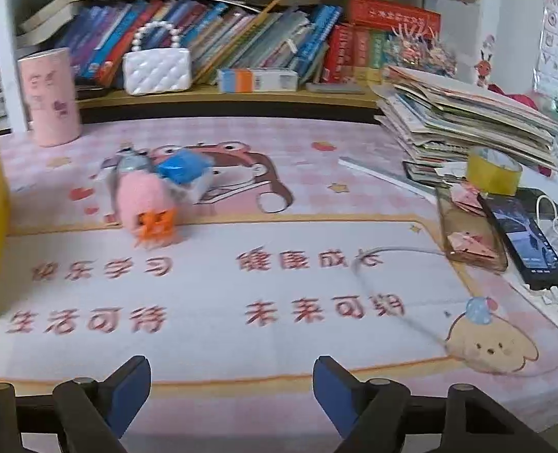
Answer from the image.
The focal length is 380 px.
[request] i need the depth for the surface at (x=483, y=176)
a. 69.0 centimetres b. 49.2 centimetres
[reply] b
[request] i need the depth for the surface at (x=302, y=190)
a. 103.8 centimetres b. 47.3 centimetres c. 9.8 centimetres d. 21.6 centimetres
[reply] b
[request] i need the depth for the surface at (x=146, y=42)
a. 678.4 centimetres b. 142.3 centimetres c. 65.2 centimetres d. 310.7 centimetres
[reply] c
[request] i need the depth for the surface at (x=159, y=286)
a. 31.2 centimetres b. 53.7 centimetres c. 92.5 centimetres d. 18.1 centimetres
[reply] a
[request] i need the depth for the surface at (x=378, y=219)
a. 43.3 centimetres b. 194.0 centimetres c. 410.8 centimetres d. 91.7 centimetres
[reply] a
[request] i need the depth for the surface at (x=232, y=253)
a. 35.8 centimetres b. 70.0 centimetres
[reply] a
